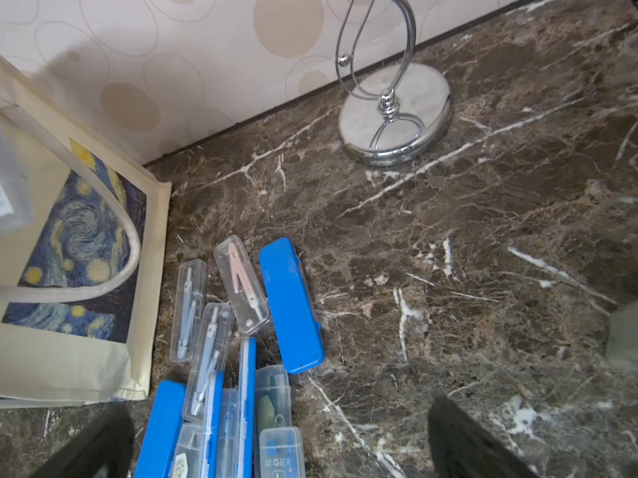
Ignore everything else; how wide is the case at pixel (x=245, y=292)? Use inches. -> about 1.9 in
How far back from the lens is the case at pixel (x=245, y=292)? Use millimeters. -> about 412 mm
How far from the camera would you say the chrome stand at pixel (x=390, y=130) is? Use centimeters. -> about 38.7 cm
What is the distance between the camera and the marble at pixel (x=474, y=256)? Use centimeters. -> about 31.0 cm
